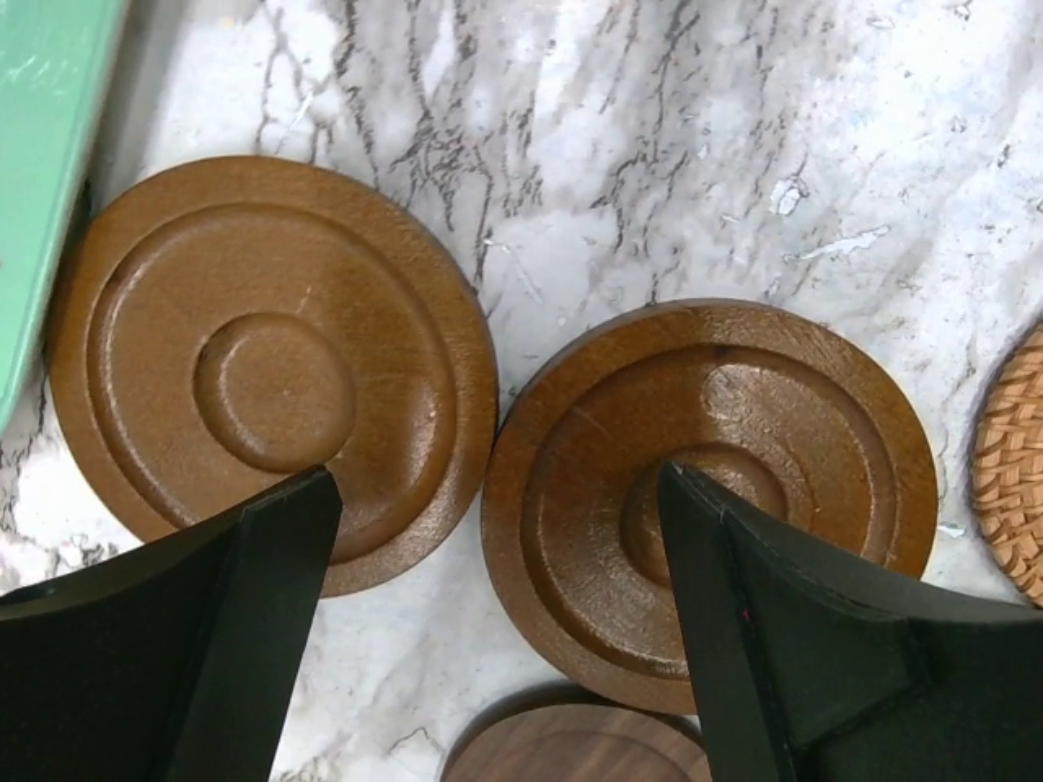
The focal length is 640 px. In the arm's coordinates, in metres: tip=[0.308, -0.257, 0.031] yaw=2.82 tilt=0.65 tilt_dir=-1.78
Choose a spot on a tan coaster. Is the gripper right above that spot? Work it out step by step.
Tan coaster: pixel (740, 390)
Spot straight below the gripper: (498, 472)
Error right in the image ~ 0.056 m
Error up in the image ~ 0.021 m
Image right, in the arm's axes = (cos(yaw), sin(yaw)) = (cos(2.82), sin(2.82)) = (-0.949, 0.316)
Image up, in the arm's axes = (-sin(yaw), cos(yaw)) = (-0.316, -0.949)
Move = error right * image right + error up * image up = 0.056 * (-0.949, 0.316) + 0.021 * (-0.316, -0.949) = (-0.060, -0.002) m
Goal = tip + move = (0.308, -0.257) + (-0.060, -0.002) = (0.248, -0.259) m
Distance to move = sqrt((-0.060)**2 + (-0.002)**2) = 0.060 m
Lined up (within 0.02 m)? 0.060 >= 0.02, so no
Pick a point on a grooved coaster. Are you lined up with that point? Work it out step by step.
Grooved coaster: pixel (263, 325)
Spot straight below the gripper: (498, 472)
Error right in the image ~ -0.057 m
Error up in the image ~ 0.035 m
Image right, in the arm's axes = (cos(yaw), sin(yaw)) = (cos(2.82), sin(2.82)) = (-0.949, 0.316)
Image up, in the arm's axes = (-sin(yaw), cos(yaw)) = (-0.316, -0.949)
Move = error right * image right + error up * image up = -0.057 * (-0.949, 0.316) + 0.035 * (-0.316, -0.949) = (0.043, -0.051) m
Goal = tip + move = (0.308, -0.257) + (0.043, -0.051) = (0.351, -0.308) m
Distance to move = sqrt(0.043**2 + (-0.051)**2) = 0.067 m
Lined up (within 0.02 m)? 0.067 >= 0.02, so no
